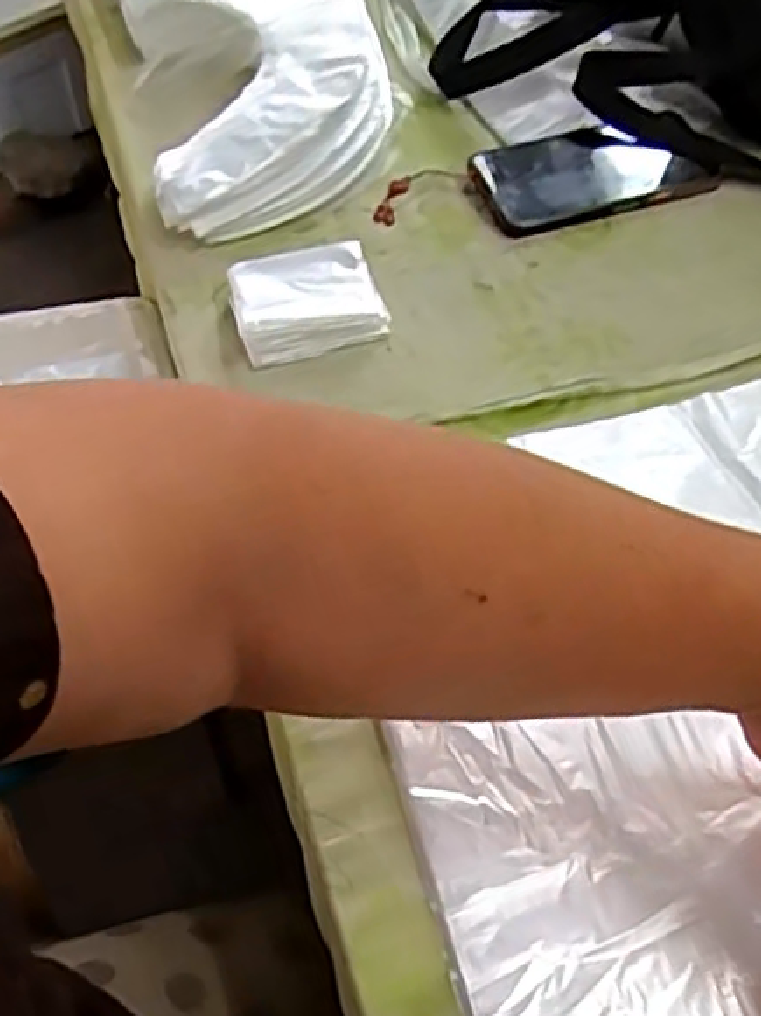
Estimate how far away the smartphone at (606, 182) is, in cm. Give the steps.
Opposite edges: (484, 208), (689, 160)
True size across the line of sight ≈ 14.6 cm
Apparent size = √((689 - 484)² + (208 - 160)²) = 211 px
Focal length ≈ 990 px
Distance from the camera = focal length × true size / apparent size = 990 × 14.6 / 211 = 68.5 cm
